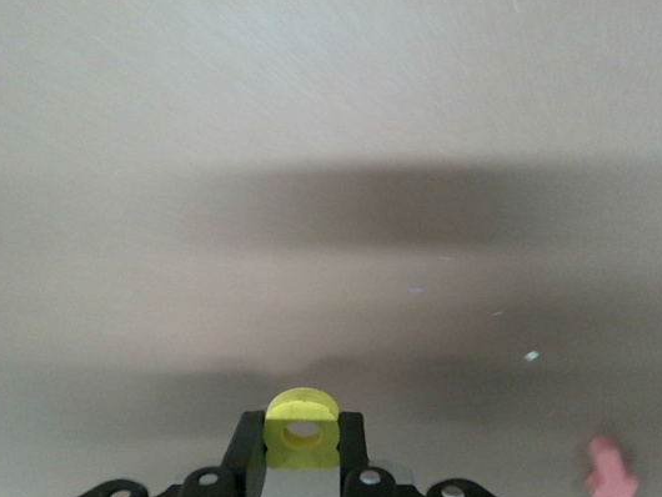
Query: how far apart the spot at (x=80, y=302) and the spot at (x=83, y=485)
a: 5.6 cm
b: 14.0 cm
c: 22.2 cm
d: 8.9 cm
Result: d
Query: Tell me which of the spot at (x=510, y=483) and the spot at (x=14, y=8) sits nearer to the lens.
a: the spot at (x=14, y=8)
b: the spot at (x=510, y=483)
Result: a
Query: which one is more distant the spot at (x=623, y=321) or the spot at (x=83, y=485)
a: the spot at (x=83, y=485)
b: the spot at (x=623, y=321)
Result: a
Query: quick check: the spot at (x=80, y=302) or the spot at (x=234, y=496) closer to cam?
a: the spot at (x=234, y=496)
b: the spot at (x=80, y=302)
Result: a
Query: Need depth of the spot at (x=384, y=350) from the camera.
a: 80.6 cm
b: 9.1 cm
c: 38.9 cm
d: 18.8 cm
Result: d
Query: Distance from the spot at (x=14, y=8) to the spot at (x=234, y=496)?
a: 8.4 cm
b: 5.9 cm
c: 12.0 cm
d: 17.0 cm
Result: d
